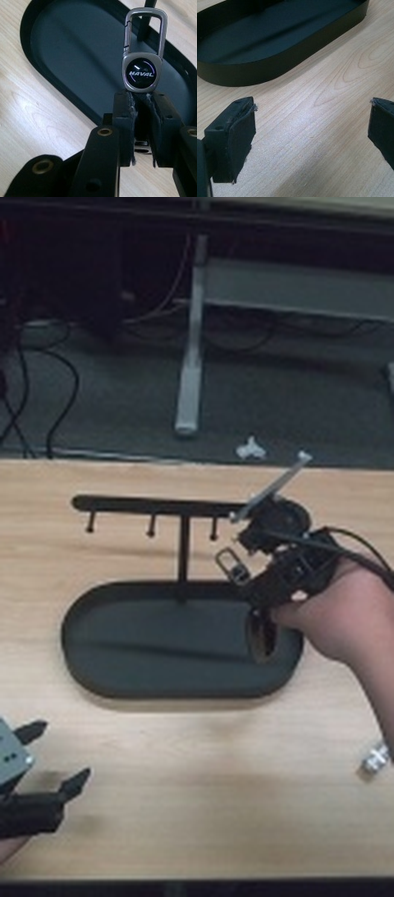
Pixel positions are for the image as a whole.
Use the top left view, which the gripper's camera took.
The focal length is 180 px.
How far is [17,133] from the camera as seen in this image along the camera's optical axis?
0.283 m

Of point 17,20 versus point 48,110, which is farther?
point 17,20

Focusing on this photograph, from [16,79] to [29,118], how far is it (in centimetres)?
6.3

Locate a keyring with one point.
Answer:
(141, 61)

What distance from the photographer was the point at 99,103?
273 mm

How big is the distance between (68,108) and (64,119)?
0.018 meters

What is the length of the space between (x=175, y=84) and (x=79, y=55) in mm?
155

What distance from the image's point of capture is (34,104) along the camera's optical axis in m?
0.285

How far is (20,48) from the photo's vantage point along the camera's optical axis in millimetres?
297

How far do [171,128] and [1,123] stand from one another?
0.277m

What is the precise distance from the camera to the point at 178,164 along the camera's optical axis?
7.2 cm

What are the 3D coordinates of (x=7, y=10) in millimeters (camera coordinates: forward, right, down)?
(306, -142, -141)

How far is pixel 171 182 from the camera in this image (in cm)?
25.0

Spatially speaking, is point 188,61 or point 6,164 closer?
point 188,61

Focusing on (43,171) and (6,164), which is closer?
(43,171)

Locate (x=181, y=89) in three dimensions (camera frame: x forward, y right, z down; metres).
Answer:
(0.260, 0.129, -0.013)

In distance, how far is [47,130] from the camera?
27.9cm

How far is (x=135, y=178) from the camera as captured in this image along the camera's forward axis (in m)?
0.257

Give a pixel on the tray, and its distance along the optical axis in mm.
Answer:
(74, 49), 285 mm
